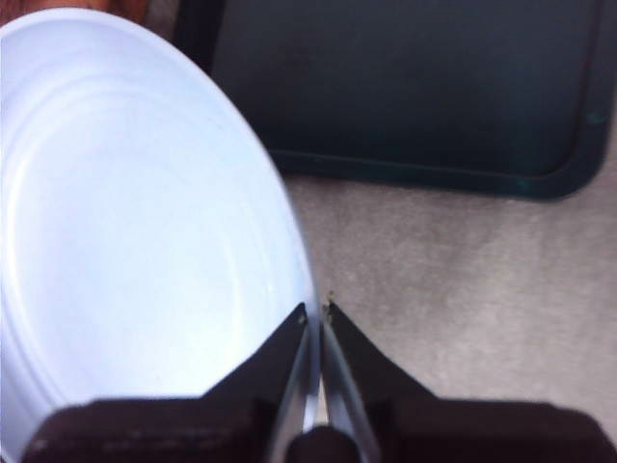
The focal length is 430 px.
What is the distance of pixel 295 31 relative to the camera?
268 mm

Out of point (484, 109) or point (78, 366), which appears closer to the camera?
point (78, 366)

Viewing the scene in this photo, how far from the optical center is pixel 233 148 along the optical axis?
140 mm

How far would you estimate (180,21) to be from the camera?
11.86 inches

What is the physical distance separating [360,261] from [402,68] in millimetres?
109

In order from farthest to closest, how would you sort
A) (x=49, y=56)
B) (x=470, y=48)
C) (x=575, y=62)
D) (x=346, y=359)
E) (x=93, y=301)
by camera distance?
(x=470, y=48), (x=575, y=62), (x=93, y=301), (x=49, y=56), (x=346, y=359)

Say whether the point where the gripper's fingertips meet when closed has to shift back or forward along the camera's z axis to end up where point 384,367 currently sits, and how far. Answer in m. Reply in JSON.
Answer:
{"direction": "back", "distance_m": 0.043}

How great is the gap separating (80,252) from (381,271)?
145mm

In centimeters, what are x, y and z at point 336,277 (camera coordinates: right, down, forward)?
(1.2, 2.7, 24.8)

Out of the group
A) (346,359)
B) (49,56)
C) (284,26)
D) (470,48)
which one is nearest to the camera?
(346,359)

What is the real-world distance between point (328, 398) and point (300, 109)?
0.188 meters

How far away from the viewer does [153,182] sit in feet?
0.518

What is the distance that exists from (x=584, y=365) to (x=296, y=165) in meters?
0.176

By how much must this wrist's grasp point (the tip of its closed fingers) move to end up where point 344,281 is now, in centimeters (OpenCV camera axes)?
(1.6, 0.3, 11.2)

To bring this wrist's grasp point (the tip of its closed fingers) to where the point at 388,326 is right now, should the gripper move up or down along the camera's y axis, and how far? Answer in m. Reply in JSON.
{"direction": "down", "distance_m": 0.026}

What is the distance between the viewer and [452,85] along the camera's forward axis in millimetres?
226

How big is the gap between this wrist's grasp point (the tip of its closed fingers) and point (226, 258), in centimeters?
4.1

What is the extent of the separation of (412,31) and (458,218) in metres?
0.105

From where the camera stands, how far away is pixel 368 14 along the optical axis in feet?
0.816

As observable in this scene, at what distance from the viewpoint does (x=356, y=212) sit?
9.69 inches

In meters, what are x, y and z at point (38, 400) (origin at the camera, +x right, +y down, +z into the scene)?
(-0.120, 0.074, 0.188)

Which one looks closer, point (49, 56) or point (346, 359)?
point (346, 359)

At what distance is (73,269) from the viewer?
17.9 centimetres

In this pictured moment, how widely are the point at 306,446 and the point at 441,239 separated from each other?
175mm

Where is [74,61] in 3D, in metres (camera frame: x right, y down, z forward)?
(-0.083, -0.058, 0.149)

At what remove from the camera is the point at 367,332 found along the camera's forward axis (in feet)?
0.781

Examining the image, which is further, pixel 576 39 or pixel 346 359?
pixel 576 39
